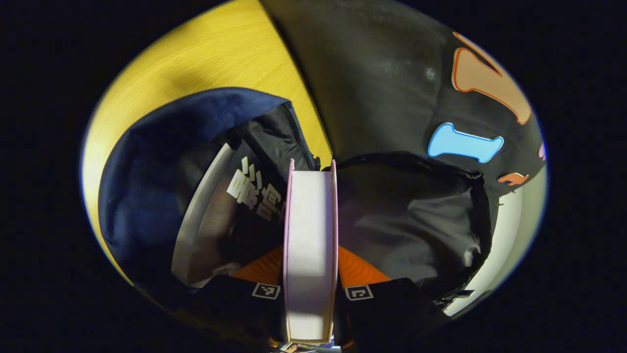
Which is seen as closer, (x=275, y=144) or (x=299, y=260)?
(x=299, y=260)

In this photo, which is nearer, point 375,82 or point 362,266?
point 362,266

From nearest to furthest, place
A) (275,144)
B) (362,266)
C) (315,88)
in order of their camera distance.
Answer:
(362,266)
(275,144)
(315,88)

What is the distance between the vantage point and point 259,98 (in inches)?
3.12

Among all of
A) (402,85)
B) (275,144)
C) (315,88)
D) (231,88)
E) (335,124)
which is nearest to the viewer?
(231,88)

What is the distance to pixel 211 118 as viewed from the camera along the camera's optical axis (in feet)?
0.23

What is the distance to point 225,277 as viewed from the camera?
6.4 centimetres

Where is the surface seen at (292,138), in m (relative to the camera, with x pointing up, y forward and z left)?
(0.044, 0.146, 0.020)

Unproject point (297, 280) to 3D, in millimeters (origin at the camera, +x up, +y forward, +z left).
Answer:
(-80, 87, 11)

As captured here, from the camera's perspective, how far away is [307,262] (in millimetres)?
94

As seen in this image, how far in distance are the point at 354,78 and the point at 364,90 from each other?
0.04 m

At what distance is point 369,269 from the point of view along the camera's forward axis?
0.296 feet

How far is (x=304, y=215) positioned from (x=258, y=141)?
2.98 inches

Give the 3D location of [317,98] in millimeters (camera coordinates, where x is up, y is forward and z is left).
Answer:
(219, 336, -11)

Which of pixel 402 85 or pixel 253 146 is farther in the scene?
pixel 402 85

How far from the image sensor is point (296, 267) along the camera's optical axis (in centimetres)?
9.2

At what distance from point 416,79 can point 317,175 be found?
0.935 ft

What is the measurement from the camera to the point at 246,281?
0.07m

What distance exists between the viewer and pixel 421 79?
179 mm

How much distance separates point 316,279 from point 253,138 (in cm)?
12.9

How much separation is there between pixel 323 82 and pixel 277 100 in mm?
260

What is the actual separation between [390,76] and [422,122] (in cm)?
16.3

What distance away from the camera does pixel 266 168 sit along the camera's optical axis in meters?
0.15
